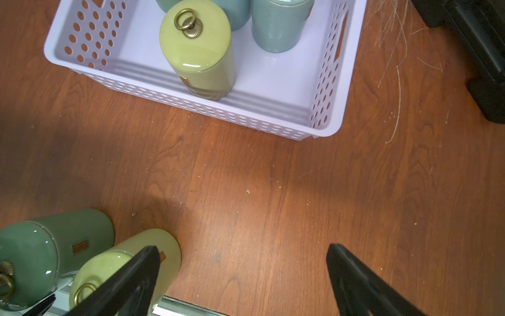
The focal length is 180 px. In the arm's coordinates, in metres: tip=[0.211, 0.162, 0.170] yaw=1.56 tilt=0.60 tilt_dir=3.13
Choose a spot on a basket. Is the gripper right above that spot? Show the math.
Basket: pixel (286, 99)
Going straight down, the gripper lands at: (245, 209)
Gap right in the image ≈ 0.062 m
Gap up in the image ≈ 0.153 m
Image right, in the arm's axes = (cos(yaw), sin(yaw)) = (cos(1.56), sin(1.56)) = (0.011, 1.000)
Image up, in the arm's axes = (-sin(yaw), cos(yaw)) = (-1.000, 0.011)
Move = gap right * image right + gap up * image up = 0.062 * (0.011, 1.000) + 0.153 * (-1.000, 0.011) = (-0.152, 0.064) m
New position = tip + move = (0.211, 0.162) + (-0.152, 0.064) = (0.059, 0.226) m
Length of the move = sqrt((-0.152)^2 + 0.064^2) = 0.165 m
Lined up (within 0.02 m)? 0.165 >= 0.02, so no
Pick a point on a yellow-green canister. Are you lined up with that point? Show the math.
Yellow-green canister: pixel (195, 30)
Going straight down, the gripper lands at: (245, 209)
Gap right in the image ≈ -0.051 m
Gap up in the image ≈ 0.179 m
Image right, in the arm's axes = (cos(yaw), sin(yaw)) = (cos(1.56), sin(1.56)) = (0.011, 1.000)
Image up, in the arm's axes = (-sin(yaw), cos(yaw)) = (-1.000, 0.011)
Move = gap right * image right + gap up * image up = -0.051 * (0.011, 1.000) + 0.179 * (-1.000, 0.011) = (-0.180, -0.049) m
New position = tip + move = (0.211, 0.162) + (-0.180, -0.049) = (0.031, 0.113) m
Length of the move = sqrt((-0.180)^2 + (-0.049)^2) = 0.187 m
Lined up (within 0.02 m)? 0.187 >= 0.02, so no
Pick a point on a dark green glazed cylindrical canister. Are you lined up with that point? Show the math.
Dark green glazed cylindrical canister: pixel (48, 246)
Going straight down, the gripper lands at: (245, 209)
Gap right in the image ≈ -0.194 m
Gap up in the image ≈ -0.022 m
Image right, in the arm's axes = (cos(yaw), sin(yaw)) = (cos(1.56), sin(1.56)) = (0.011, 1.000)
Image up, in the arm's axes = (-sin(yaw), cos(yaw)) = (-1.000, 0.011)
Move = gap right * image right + gap up * image up = -0.194 * (0.011, 1.000) + (-0.022) * (-1.000, 0.011) = (0.020, -0.194) m
New position = tip + move = (0.211, 0.162) + (0.020, -0.194) = (0.231, -0.032) m
Length of the move = sqrt(0.020^2 + (-0.194)^2) = 0.195 m
Lined up (within 0.02 m)? 0.195 >= 0.02, so no
